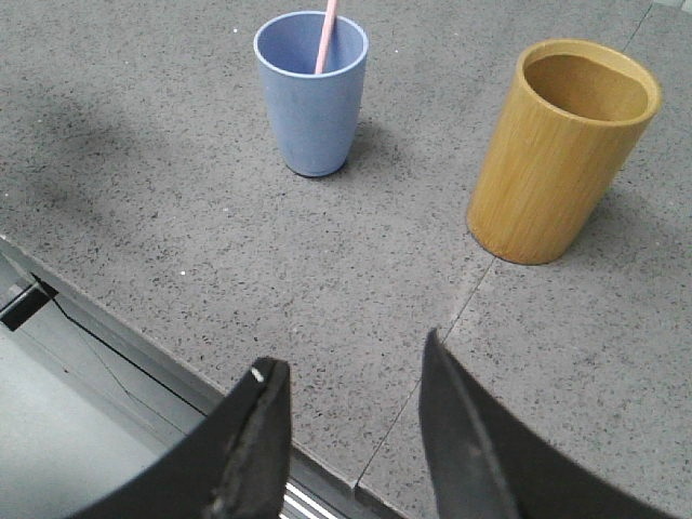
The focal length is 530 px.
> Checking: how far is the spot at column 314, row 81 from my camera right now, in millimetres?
Estimated at 345 millimetres.
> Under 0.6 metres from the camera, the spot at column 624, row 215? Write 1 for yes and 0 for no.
1
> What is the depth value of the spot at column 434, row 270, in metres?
Estimated at 0.38 metres.
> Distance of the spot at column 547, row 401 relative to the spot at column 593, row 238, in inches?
About 6 inches, straight-line.
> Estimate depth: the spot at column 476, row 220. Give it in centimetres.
39 centimetres, roughly.
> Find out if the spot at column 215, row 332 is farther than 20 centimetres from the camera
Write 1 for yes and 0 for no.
1
